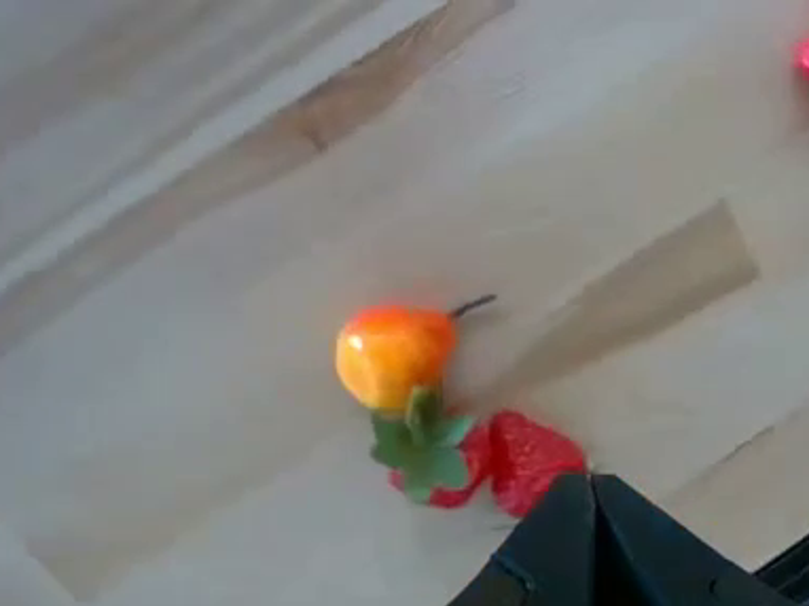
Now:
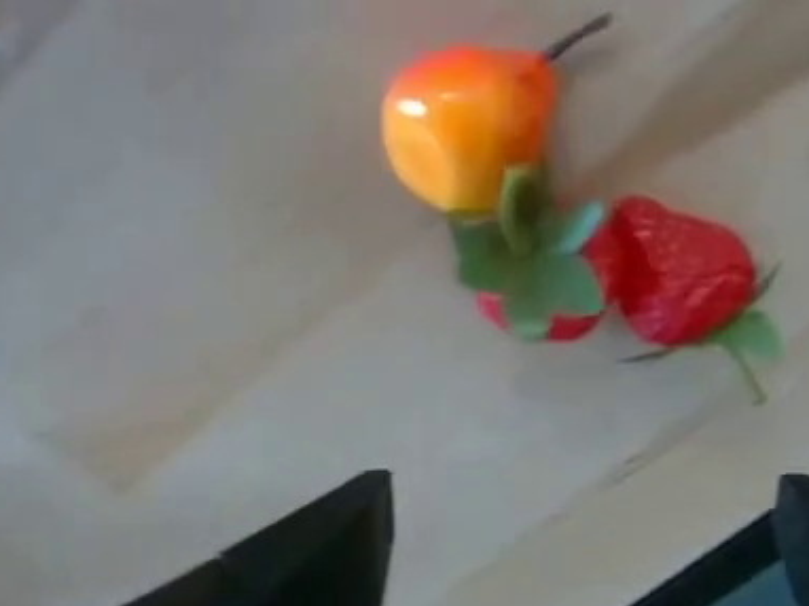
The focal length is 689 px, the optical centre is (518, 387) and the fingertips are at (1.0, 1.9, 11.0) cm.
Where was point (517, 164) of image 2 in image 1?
[421, 384]
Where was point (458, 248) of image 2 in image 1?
[376, 436]
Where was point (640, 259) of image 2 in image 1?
[505, 454]
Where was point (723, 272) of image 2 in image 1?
[557, 469]
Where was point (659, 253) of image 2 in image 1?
[517, 451]
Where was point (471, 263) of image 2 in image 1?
[383, 447]
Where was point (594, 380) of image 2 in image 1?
[464, 538]
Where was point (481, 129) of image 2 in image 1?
[399, 360]
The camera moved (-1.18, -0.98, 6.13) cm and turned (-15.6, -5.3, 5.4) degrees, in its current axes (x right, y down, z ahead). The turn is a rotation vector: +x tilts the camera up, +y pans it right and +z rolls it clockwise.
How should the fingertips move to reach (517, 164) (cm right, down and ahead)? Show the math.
In image 1: (421, 384)
Lens distortion: small
With the camera's turn undone = (421, 384) rotated by (15.6, 5.3, -5.4) degrees = (474, 199)
Shift in x = 474 - 517 = -43 px
Pixels from centre = 474 - 518 = -44 px
Depth = (focal length * move right - pixels from centre * move ahead) / shift = (689 * (-1.18) - (-44) * 6.13) / (-43) = (-813.02 - (-269.72)) / (-43) = -543.3 / (-43) = 12.6 cm
Right of the camera = (x - centre x) * depth / focal length = (517 - 518) * 12.6 / 689 = 0.0 cm
Down from the camera = (y - centre y) * depth / focal length = (164 - 387) * 12.6 / 689 = -4.1 cm
Offset = (right, down, depth) - fingertips = (0.0, -4.1, 12.6) - (1.0, 1.9, 11.0) = (-1.0, -6.0, 1.6) cm
Would the fingertips close on that exact spot? no
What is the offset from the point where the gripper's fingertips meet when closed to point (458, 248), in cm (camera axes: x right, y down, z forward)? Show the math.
In image 1: (376, 436)
Lens distortion: small
With the camera's turn undone = (376, 436) rotated by (15.6, 5.3, -5.4) degrees = (436, 258)
Shift in x = 436 - 458 = -22 px
Pixels from centre = 436 - 518 = -82 px
Depth = (focal length * move right - pixels from centre * move ahead) / shift = (689 * (-1.18) - (-82) * 6.13) / (-22) = (-813.02 - (-502.66)) / (-22) = -310.36 / (-22) = 14.1 cm
Right of the camera = (x - centre x) * depth / focal length = (458 - 518) * 14.1 / 689 = -1.2 cm
Down from the camera = (y - centre y) * depth / focal length = (248 - 387) * 14.1 / 689 = -2.8 cm
Offset = (right, down, depth) - fingertips = (-1.2, -2.8, 14.1) - (1.0, 1.9, 11.0) = (-2.2, -4.7, 3.1) cm
Would the fingertips close on that exact spot? no
